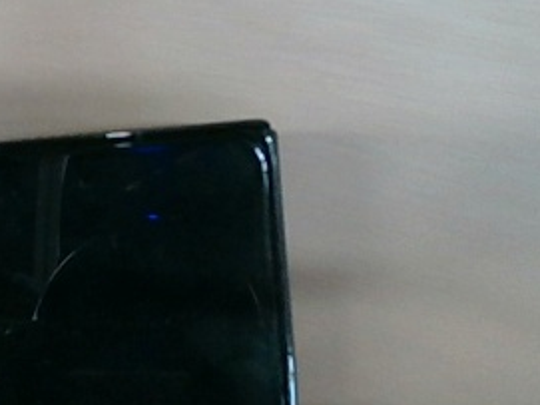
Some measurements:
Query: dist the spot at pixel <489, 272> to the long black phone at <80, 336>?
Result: I'd say 3.5 inches.
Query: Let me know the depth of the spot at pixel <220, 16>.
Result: Depth: 6.1 inches.
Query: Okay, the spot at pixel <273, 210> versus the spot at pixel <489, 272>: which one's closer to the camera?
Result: I'd say the spot at pixel <273, 210>.
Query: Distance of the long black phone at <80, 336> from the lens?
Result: Its depth is about 4.9 inches.
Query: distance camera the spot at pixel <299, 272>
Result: The camera is 6.5 inches from the spot at pixel <299, 272>.
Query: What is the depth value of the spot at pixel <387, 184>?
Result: Close to 6.5 inches.
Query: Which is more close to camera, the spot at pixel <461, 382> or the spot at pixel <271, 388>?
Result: The spot at pixel <271, 388> is the nearer one.
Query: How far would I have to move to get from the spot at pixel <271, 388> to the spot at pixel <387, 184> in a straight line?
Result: My estimate is 2.2 inches.
